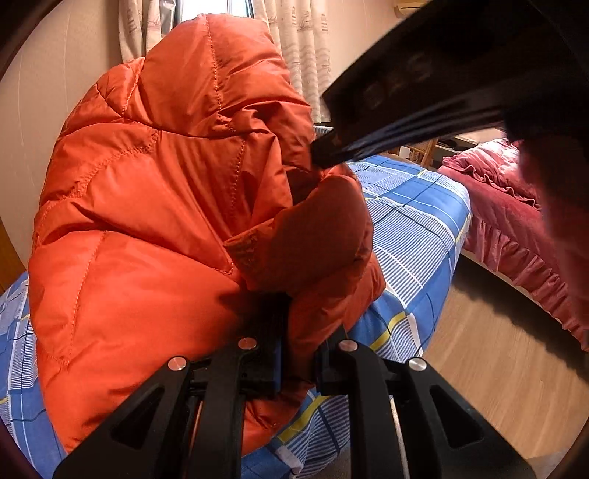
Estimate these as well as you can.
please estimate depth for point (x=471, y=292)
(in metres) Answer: The depth is 0.83 metres.
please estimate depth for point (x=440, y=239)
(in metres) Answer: The depth is 0.28 metres.
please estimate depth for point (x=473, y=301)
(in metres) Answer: The depth is 0.79 metres.
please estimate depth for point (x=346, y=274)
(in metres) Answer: The depth is 0.08 metres.
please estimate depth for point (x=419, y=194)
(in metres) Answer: The depth is 0.39 metres.
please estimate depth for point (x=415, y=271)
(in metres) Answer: The depth is 0.24 metres.
